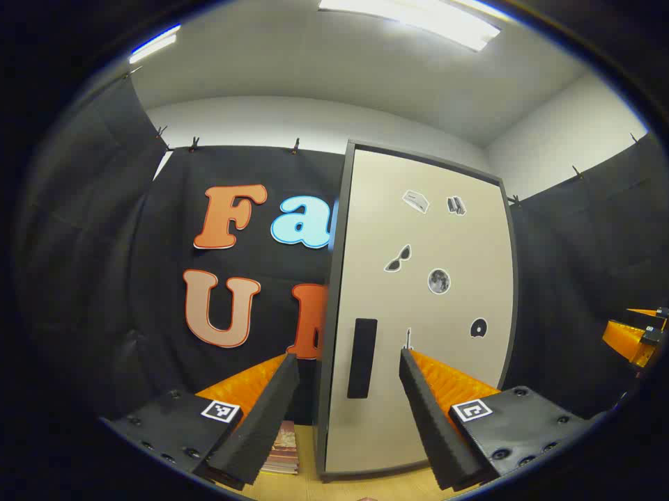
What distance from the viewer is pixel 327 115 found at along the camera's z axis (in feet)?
4.10

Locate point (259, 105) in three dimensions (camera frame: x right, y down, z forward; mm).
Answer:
(-554, -1168, 1197)

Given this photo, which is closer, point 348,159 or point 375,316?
point 375,316

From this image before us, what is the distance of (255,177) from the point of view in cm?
88.1

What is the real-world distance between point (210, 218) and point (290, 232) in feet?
1.14

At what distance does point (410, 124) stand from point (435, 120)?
1.131ft

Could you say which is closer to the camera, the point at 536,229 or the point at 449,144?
the point at 536,229

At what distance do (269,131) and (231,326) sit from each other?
1178mm

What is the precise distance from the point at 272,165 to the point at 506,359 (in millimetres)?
1101

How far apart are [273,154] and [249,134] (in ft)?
1.18

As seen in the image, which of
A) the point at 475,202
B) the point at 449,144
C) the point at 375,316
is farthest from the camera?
the point at 449,144

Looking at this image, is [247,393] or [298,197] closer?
[247,393]

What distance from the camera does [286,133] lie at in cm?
112.4

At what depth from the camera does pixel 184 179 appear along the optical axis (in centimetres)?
80.3

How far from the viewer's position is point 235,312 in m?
0.70

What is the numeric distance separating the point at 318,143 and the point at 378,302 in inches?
44.91

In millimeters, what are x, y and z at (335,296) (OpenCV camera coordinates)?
(1, 75, 314)

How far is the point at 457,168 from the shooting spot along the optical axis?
40.2 cm

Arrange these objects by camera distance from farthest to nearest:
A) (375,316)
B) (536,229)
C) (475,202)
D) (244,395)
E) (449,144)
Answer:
1. (449,144)
2. (536,229)
3. (475,202)
4. (375,316)
5. (244,395)

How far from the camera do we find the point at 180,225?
756 millimetres

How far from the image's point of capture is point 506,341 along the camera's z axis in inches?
10.90

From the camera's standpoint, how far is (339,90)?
1295mm

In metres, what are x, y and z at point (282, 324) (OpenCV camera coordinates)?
(-0.179, 0.285, 0.704)
